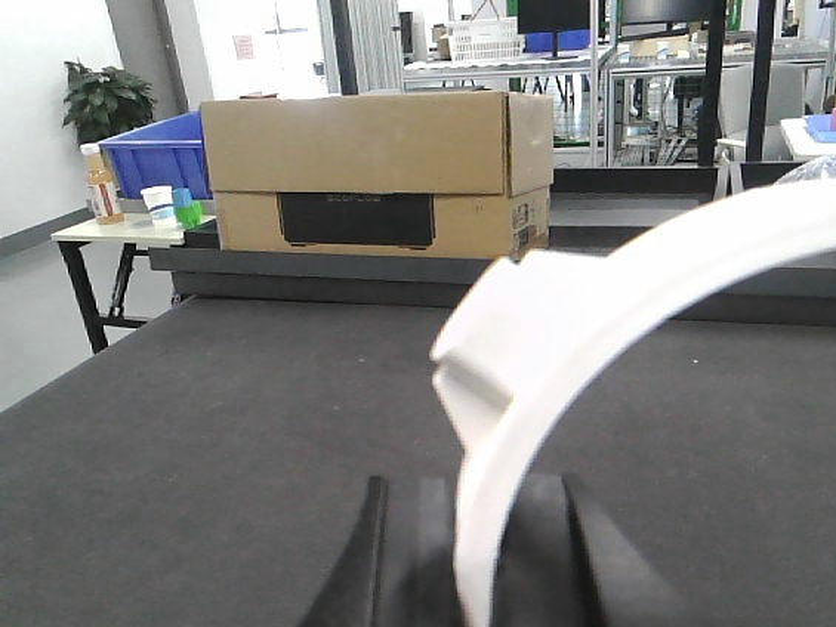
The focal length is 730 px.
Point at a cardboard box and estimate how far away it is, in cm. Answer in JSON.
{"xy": [395, 173], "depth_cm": 99.4}
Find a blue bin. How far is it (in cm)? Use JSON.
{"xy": [159, 154], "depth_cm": 173.2}
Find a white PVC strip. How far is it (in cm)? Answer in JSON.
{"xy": [543, 321], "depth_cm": 9.0}
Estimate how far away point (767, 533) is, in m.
0.582
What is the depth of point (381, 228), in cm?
103.4
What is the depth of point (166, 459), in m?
0.746
